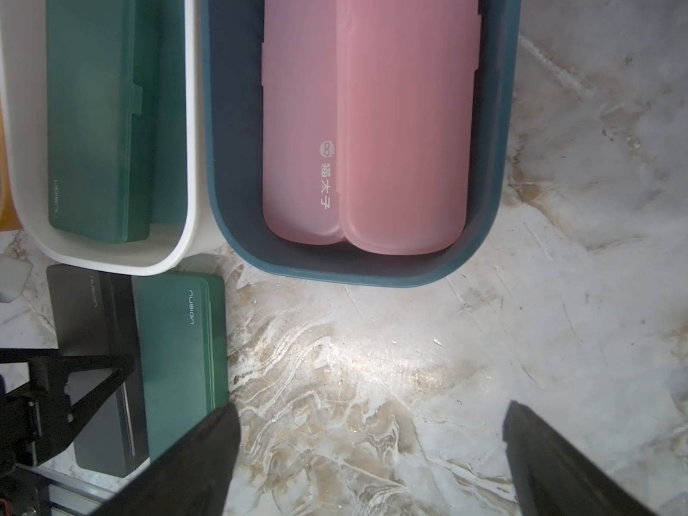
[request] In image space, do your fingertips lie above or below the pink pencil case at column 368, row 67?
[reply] below
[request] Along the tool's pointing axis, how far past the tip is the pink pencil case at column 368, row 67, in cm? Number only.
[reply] 11.7
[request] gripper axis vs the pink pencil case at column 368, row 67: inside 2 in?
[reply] no
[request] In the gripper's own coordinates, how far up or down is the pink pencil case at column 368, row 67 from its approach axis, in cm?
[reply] up: 10.3
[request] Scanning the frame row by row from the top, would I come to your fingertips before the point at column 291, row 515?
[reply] yes
